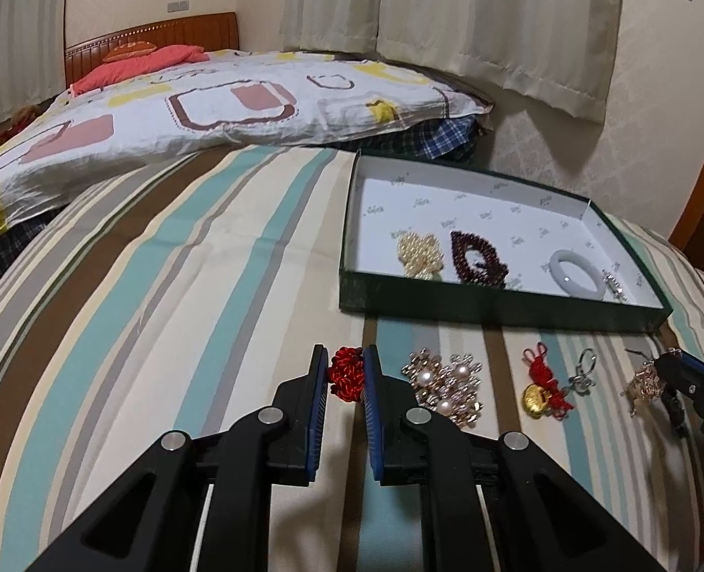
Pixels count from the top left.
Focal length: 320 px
lens-to-pearl brooch at x=446, y=387 distance: 16.1 centimeters
distance from camera to the bedspread at x=166, y=275: 21.4 centimeters
farther from lens, the red-and-gold charm at x=545, y=390 or the green box at x=499, y=305: the green box
the spot at x=532, y=338 camera depth: 20.5 centimeters
the patterned quilt at x=202, y=116 range from camera: 47.2 centimeters
range to the red knotted ornament at x=344, y=378: 11.6 centimeters
